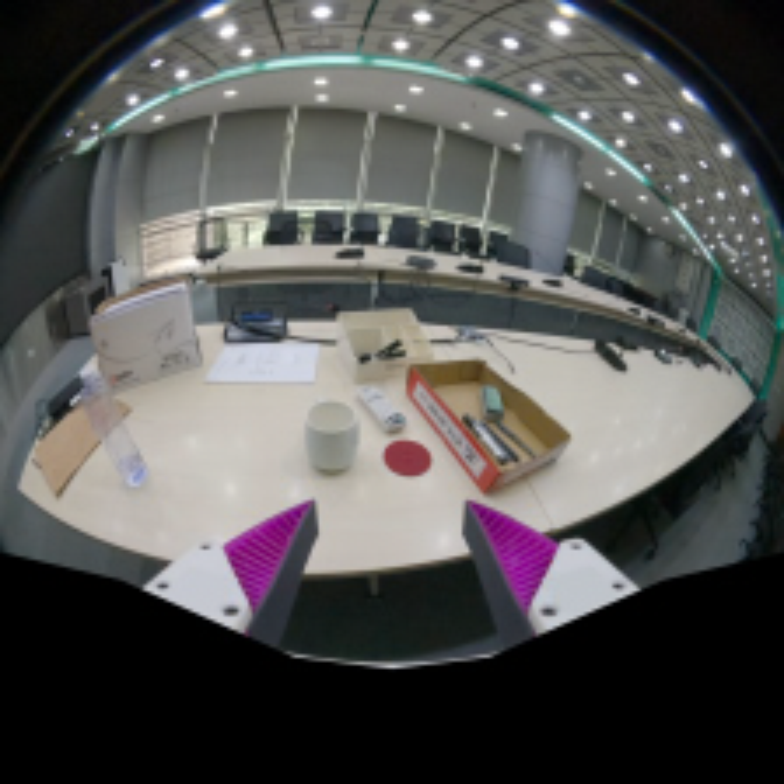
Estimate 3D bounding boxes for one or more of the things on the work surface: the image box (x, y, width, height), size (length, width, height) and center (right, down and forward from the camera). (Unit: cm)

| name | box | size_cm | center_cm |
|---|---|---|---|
| white ceramic cup | [304, 402, 56, 70] | [8.7, 8.6, 10.1] | [-9.9, 8.2, 50.8] |

